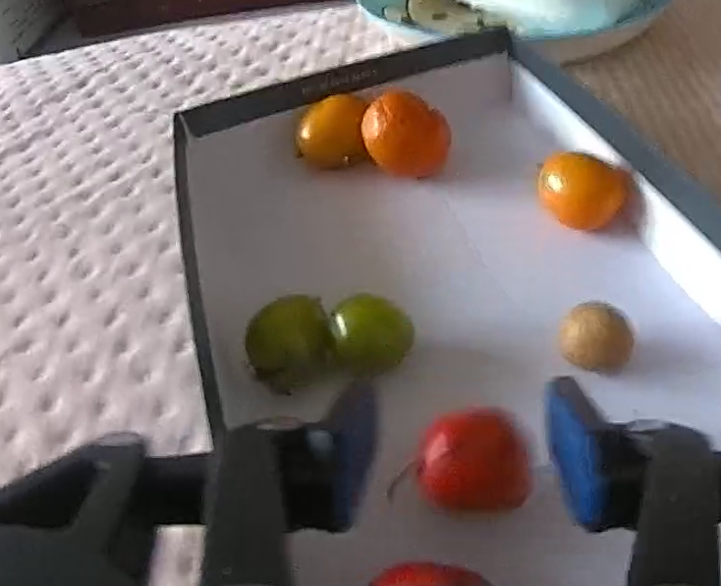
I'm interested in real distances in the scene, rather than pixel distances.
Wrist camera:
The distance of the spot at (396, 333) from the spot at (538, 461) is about 0.06 m.
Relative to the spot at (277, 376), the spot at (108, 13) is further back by 1.55 m.
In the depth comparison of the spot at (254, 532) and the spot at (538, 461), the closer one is the spot at (254, 532).
